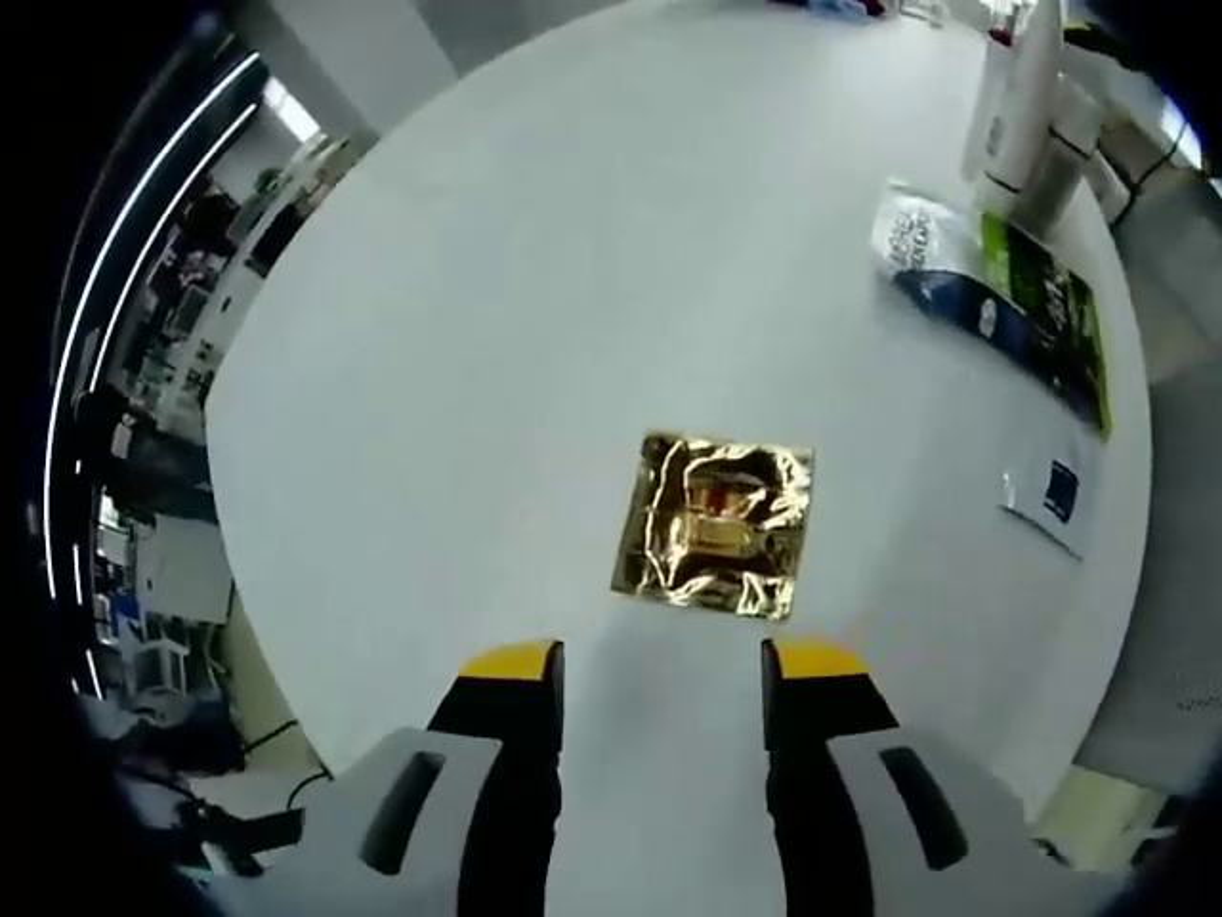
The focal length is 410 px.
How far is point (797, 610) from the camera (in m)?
0.127
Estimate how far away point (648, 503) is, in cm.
14.9
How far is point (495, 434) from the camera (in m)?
0.174
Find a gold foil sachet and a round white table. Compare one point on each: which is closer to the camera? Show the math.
Gold foil sachet: pixel (716, 522), depth ≈ 14.2 cm
Round white table: pixel (497, 287), depth ≈ 20.3 cm
Depths: 14.2 < 20.3
Answer: gold foil sachet
